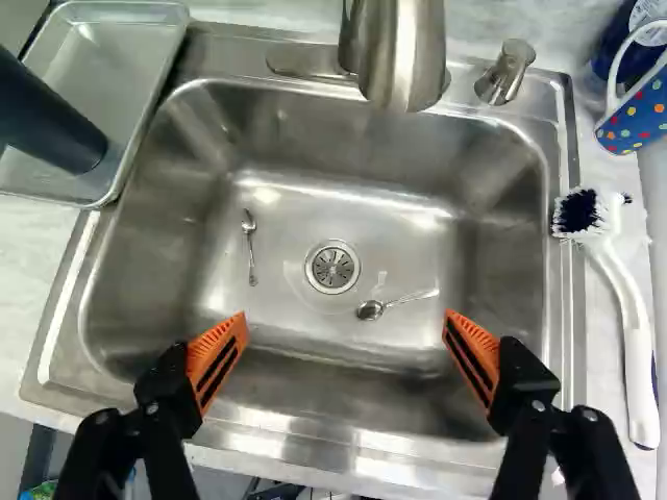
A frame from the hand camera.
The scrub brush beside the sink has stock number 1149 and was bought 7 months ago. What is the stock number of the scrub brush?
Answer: 1149
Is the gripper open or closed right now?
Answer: It's open.
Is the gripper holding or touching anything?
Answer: No, there is nothing between its fingers and it doesn't appear to be touching anything.
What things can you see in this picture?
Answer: A metal sink with two spoons in it, a faucet, a white-handled brush, a metal tray with a dark cylindrical object over it, a blue polka-dot mug, and a gripper with orange fingertips.
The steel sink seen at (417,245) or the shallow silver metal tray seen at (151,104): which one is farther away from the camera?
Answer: steel sink
